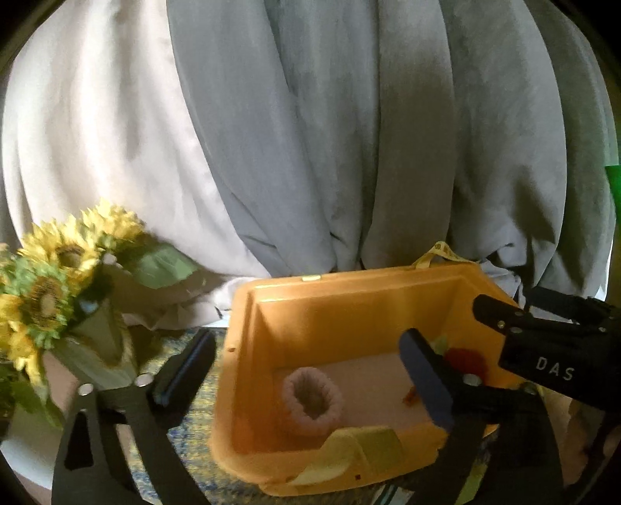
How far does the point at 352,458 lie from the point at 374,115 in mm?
308

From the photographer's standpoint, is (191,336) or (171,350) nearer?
(171,350)

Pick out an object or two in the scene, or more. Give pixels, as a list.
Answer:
- white drape (97, 136)

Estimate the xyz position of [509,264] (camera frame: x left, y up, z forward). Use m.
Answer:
(-0.367, -0.002, 0.319)

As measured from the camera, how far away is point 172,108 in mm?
249

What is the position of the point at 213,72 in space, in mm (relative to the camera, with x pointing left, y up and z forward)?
(102, 208, 182)

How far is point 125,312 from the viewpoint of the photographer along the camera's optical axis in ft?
1.144

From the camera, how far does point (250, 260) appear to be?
0.389 meters

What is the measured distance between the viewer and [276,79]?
0.604 ft

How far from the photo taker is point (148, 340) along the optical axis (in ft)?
1.038

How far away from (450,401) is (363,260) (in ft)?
0.909

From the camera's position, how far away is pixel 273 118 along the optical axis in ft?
0.681

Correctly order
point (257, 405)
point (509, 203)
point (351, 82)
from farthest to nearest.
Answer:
point (509, 203) → point (351, 82) → point (257, 405)

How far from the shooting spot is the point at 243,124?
0.701ft

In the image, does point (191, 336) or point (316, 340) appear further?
point (191, 336)

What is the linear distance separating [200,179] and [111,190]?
13.9 cm

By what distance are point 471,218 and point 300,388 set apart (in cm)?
34.2

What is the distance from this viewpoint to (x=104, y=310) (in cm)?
19.6
